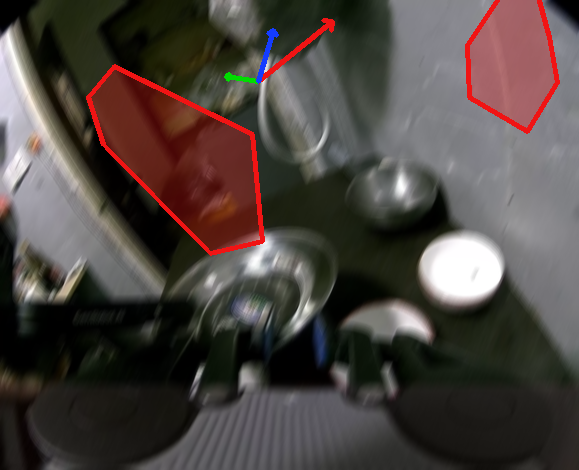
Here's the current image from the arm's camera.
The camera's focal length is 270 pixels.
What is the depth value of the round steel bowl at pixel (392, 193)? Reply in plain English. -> It's about 14.1 in away.
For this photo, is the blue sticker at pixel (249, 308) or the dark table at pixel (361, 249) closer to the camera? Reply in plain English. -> The blue sticker, I think.
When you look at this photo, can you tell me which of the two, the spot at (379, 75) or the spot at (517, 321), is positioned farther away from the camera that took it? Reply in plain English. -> It's the spot at (379, 75).
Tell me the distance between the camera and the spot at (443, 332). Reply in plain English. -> Somewhere near 8.3 in.
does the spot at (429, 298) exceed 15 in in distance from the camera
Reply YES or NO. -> NO
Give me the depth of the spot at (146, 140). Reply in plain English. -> 64.5 in.
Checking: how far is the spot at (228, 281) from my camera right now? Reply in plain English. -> It's roughly 9.2 in from the lens.
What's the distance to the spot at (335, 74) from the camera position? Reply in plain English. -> The depth is 19.7 in.
